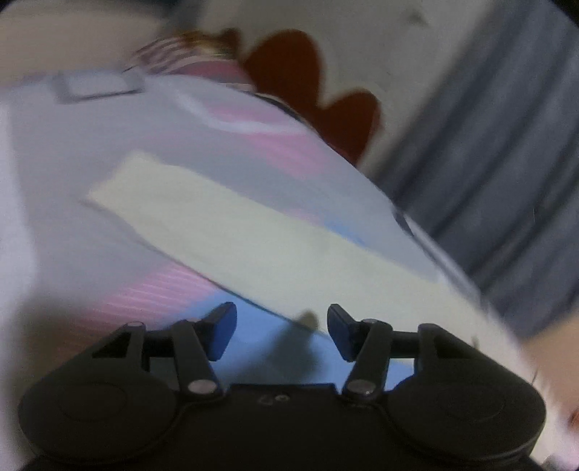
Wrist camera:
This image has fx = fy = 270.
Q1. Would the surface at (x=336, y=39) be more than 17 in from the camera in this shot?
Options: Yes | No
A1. Yes

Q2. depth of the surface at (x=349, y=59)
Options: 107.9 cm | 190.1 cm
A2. 107.9 cm

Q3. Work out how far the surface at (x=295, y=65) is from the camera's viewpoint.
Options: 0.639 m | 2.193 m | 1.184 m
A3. 1.184 m

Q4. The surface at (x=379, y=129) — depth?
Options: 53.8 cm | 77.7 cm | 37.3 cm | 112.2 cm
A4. 112.2 cm

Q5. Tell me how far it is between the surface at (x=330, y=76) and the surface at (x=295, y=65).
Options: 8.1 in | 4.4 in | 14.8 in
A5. 8.1 in

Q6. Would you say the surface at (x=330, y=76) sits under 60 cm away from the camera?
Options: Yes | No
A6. No

